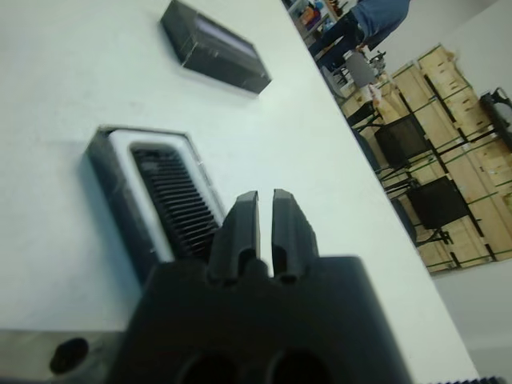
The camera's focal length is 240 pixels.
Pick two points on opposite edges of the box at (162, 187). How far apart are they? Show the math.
Physical size ≈ 5.1 cm
Edge pixels: (110, 211), (204, 168)
Size in the image = √((204 - 110)² + (211 - 168)²) = 103 px
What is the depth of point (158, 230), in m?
0.103
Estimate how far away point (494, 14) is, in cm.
242.9
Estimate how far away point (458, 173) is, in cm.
227.3
